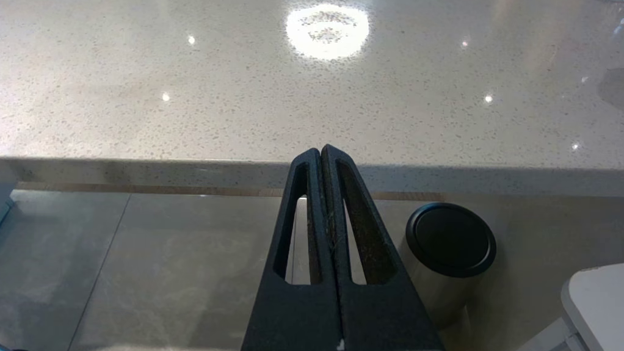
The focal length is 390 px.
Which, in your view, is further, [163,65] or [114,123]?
[163,65]

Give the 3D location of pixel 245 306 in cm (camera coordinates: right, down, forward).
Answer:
(-19.1, 37.0, 109.9)

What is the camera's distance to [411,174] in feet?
1.181

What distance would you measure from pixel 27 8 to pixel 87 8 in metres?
0.091

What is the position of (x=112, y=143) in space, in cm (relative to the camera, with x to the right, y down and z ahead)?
(-19.5, -3.1, 37.0)

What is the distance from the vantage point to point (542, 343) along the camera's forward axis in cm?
44.8

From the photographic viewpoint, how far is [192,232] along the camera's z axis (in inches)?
49.42

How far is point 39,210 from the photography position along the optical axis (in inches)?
50.86

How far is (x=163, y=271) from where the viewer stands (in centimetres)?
116.3

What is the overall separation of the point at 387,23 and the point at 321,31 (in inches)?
3.49

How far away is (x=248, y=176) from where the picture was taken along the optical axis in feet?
1.194

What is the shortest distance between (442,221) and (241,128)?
2.317ft

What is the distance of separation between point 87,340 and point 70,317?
3.76 inches

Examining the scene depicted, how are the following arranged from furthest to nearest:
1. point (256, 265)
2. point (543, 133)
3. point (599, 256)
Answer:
1. point (256, 265)
2. point (599, 256)
3. point (543, 133)

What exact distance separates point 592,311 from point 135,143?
469mm

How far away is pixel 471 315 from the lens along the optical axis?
1.061 meters

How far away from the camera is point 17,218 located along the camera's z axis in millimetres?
1267

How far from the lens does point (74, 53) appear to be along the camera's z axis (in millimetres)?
471

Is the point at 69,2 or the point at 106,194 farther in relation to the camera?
the point at 106,194

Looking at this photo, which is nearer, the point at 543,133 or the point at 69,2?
the point at 543,133

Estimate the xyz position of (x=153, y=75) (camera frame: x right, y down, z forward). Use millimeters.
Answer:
(-183, -115, 442)

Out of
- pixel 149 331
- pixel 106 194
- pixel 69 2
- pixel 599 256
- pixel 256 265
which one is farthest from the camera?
pixel 106 194

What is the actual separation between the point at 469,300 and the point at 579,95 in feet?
2.597
